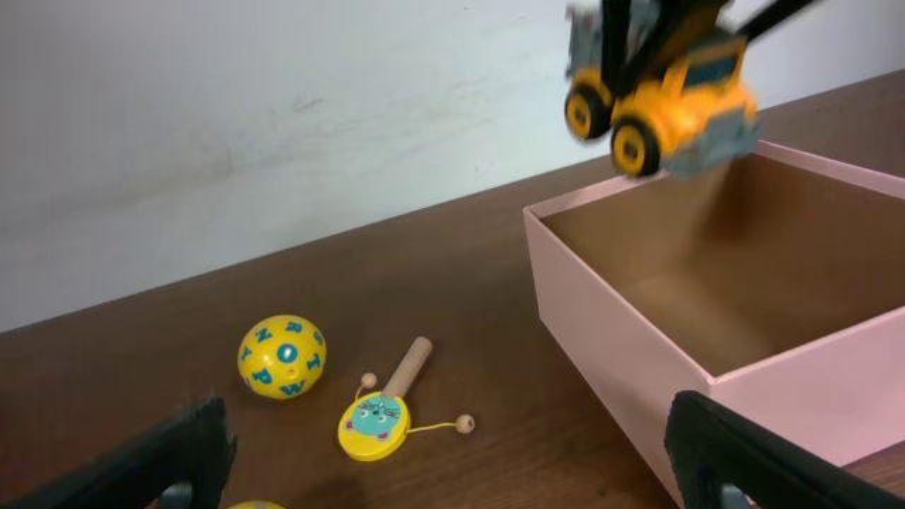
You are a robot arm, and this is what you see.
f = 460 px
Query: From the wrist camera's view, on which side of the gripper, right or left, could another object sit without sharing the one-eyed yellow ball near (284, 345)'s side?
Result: Right
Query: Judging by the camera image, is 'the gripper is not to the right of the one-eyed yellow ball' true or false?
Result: False
